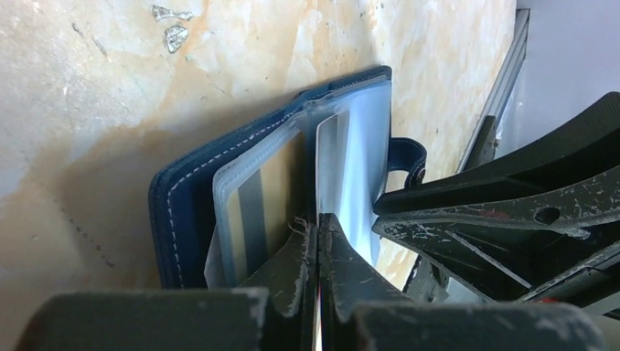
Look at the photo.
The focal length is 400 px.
Tell me how far into the scene the spot at <599, 137> sits, measured from the camera. In millimetres, please. Around 159 mm
Could you figure out which of the spot at <449, 90> and the spot at <358, 104> is farther away? The spot at <449, 90>
Guess how far the spot at <547, 222> is from the lens. In millimetres, please. Around 157 mm
Let me know whether the spot at <381, 87> is farther from the camera than 80 mm. Yes
Depth estimate for the spot at <581, 209>, please. In millimetres, please. Around 149 mm
depth of the spot at <361, 79>
In millimetres, please. Around 182 mm
Length of the straight line joining the spot at <449, 90> and the spot at <361, 79> (millimetres)? Around 160 mm
